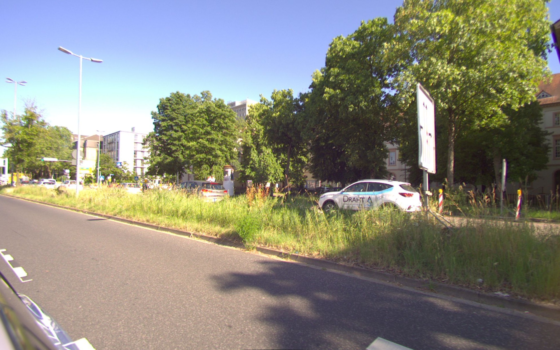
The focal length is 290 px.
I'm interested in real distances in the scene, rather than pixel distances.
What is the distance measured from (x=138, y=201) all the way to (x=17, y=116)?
32846 mm

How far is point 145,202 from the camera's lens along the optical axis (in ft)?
40.5

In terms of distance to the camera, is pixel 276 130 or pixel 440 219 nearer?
pixel 440 219

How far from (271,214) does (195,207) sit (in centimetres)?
312

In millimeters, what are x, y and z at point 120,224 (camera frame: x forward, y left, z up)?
(10247, 5463, -1736)

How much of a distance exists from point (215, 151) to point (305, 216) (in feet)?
104

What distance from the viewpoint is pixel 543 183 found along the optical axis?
3890cm

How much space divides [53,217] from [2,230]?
374cm

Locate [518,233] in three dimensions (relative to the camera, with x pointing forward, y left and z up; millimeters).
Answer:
(4157, -3472, -827)

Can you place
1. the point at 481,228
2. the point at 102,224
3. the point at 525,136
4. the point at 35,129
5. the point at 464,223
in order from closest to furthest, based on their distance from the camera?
1. the point at 481,228
2. the point at 464,223
3. the point at 102,224
4. the point at 525,136
5. the point at 35,129

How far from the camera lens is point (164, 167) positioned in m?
45.8

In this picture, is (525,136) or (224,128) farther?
(224,128)

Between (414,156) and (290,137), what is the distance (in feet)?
58.3

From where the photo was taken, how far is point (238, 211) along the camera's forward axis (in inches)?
303

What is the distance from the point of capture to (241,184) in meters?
59.1

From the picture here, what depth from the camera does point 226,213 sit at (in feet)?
25.2

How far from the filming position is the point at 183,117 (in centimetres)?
4848

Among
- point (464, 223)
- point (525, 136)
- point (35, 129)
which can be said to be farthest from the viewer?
point (35, 129)

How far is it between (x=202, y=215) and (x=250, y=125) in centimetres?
5167

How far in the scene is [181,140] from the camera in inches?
1805

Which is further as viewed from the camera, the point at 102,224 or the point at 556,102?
the point at 556,102

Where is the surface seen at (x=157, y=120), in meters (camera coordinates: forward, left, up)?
(48.28, 19.54, 8.59)

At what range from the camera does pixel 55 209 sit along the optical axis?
16355 mm
